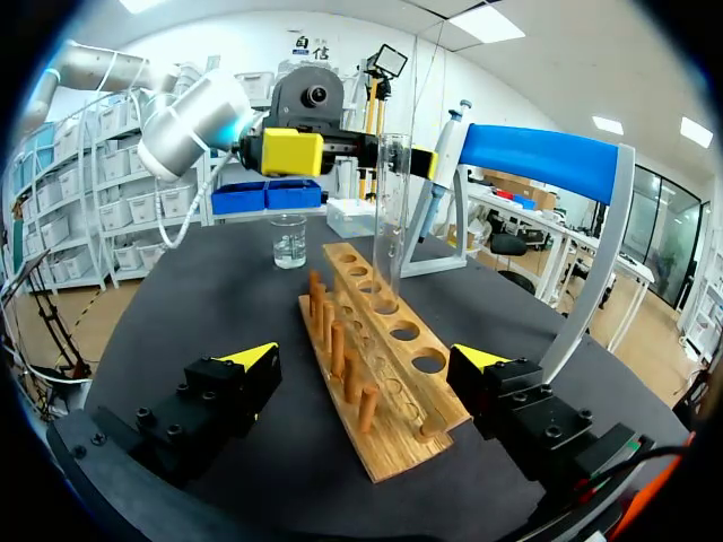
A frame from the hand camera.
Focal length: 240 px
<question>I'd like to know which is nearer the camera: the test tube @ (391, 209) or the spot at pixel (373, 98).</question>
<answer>The test tube @ (391, 209), it seems.</answer>
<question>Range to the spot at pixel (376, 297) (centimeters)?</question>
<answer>17.7 cm, roughly.</answer>
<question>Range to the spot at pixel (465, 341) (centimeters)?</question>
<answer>Its depth is about 26.5 cm.</answer>
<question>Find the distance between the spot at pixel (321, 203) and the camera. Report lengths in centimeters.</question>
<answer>I'd say 186.2 cm.</answer>
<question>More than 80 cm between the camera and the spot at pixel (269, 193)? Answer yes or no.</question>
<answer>yes</answer>
